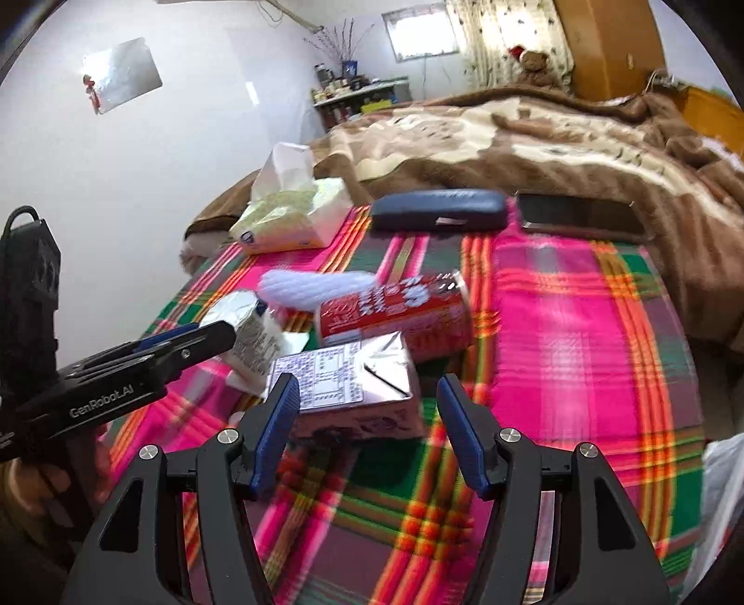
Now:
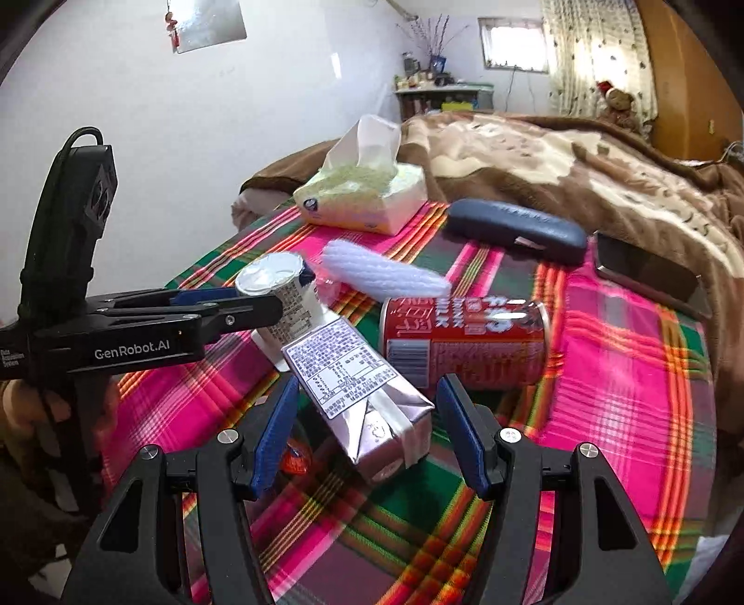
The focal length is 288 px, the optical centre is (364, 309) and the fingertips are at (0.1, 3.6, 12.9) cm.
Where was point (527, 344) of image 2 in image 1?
[446, 310]
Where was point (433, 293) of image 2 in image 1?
[359, 290]
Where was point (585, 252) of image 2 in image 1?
[507, 215]
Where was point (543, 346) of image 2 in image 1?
[463, 308]
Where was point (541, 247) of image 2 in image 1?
[462, 222]
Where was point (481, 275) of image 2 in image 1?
[410, 262]
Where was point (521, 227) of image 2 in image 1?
[440, 208]
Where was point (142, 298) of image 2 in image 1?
[107, 356]
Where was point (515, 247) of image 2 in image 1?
[439, 228]
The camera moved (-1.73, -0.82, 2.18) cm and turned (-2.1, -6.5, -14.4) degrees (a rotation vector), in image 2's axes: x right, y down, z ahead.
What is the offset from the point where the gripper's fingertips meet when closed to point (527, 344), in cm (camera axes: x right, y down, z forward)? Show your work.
In image 1: (446, 310)
Lens distortion: too large to triangulate
Depth by eye ≈ 11.9 cm
Right of the camera ≈ 7.6 cm
Down from the camera ≈ 1.6 cm
Offset = (right, down, depth) - fingertips = (7.6, 1.6, 11.9) - (0.1, 3.6, 12.9) = (7.5, -2.0, -1.0) cm
Between the fingers? no
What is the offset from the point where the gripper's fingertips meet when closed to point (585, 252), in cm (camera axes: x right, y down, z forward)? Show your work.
In image 1: (507, 215)
Lens distortion: too large to triangulate
Depth by eye ≈ 19.9 cm
Right of the camera ≈ 19.9 cm
Down from the camera ≈ -5.1 cm
Offset = (right, down, depth) - fingertips = (19.9, -5.1, 19.9) - (0.1, 3.6, 12.9) = (19.8, -8.7, 7.0) cm
Between the fingers? no
